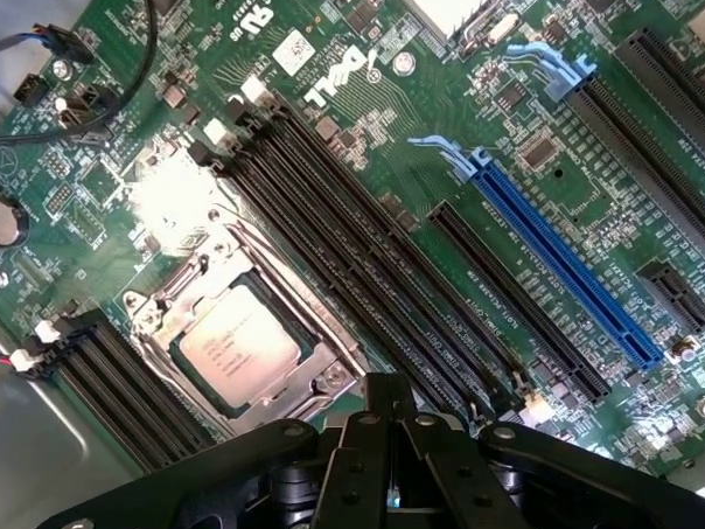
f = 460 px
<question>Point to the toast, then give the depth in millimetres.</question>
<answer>This photo doesn't show any toast.</answer>
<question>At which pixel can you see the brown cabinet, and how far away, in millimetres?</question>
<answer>I can't find the brown cabinet in this picture.</answer>
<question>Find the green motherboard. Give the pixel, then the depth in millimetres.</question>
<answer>360,137, 172 mm</answer>
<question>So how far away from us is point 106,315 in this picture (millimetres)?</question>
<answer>205 mm, roughly.</answer>
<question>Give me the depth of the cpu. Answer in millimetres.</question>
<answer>Somewhere near 185 mm.</answer>
